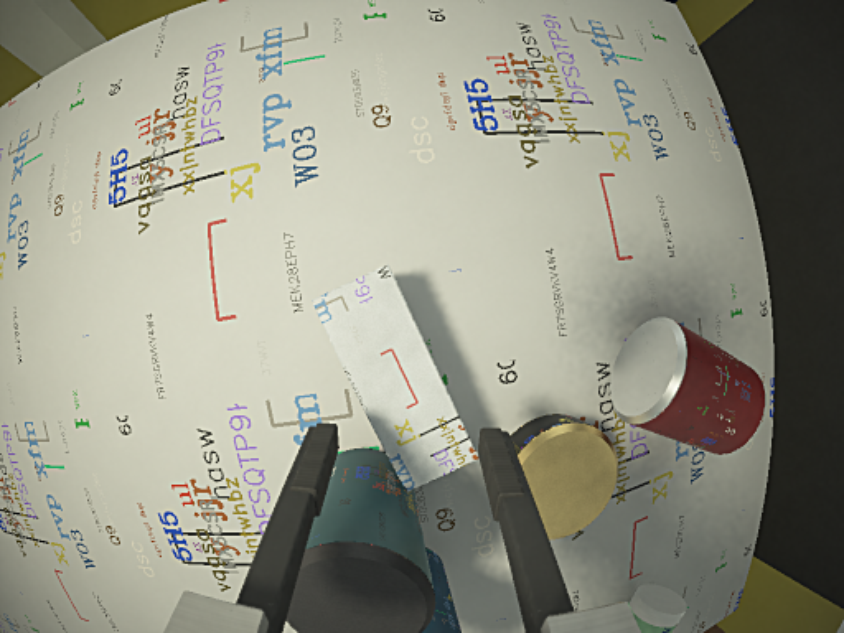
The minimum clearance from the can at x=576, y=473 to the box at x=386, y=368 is 0.029 metres.
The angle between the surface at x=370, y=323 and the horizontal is 0 deg.
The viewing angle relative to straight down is 5 deg.
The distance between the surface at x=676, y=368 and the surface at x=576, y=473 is 0.091 metres.
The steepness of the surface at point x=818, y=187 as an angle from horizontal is 90 deg.
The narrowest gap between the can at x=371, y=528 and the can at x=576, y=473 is 0.053 metres.
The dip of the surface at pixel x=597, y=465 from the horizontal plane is 0 deg.
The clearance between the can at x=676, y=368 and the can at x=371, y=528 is 0.142 metres.
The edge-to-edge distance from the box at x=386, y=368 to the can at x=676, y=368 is 0.102 metres.
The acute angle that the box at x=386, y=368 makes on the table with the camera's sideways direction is 65 deg.
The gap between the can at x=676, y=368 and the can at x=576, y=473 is 0.014 metres.
